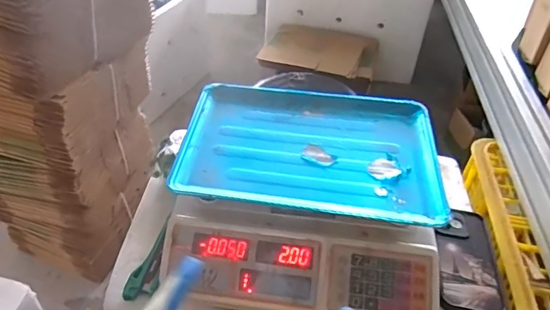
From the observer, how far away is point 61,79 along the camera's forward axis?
1.979 feet

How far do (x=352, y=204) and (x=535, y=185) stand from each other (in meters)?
0.305

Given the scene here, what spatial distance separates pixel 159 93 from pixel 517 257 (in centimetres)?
101.0

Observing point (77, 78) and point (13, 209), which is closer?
point (77, 78)

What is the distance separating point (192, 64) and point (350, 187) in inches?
37.43

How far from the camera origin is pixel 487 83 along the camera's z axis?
3.041 feet

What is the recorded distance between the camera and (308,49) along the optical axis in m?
1.298

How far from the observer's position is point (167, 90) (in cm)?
135.5

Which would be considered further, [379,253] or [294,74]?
[294,74]

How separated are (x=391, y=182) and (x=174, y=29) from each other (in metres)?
0.921

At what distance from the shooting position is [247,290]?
1.773ft

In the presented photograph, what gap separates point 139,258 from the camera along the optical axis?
602mm

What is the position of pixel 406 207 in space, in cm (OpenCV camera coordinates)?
(15.8, 6.3, 56.7)

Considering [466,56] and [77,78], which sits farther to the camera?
[466,56]

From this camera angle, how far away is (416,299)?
1.772 ft

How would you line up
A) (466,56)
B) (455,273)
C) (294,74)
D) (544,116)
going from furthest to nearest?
(294,74), (466,56), (544,116), (455,273)

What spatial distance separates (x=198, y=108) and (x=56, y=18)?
229 mm

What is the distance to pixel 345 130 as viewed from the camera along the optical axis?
67.5cm

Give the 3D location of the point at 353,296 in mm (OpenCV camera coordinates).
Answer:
(91, 165, 539)

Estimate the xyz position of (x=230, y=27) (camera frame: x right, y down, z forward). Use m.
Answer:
(-0.148, -0.420, 1.471)

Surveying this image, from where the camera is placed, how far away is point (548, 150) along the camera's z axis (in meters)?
0.718

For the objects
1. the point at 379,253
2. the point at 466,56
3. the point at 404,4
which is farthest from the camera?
the point at 404,4

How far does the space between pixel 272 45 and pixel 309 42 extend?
108mm
